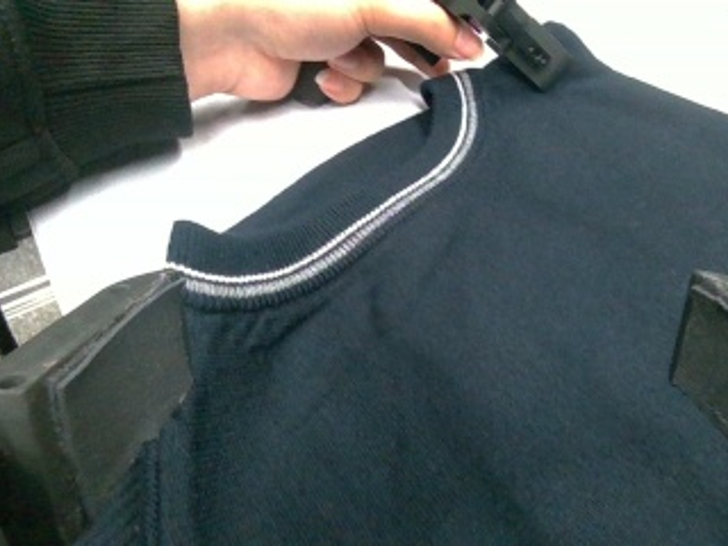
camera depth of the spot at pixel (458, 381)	152 mm
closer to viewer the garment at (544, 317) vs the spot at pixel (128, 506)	The spot at pixel (128, 506)
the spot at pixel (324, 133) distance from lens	266 mm
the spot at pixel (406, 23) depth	241 mm
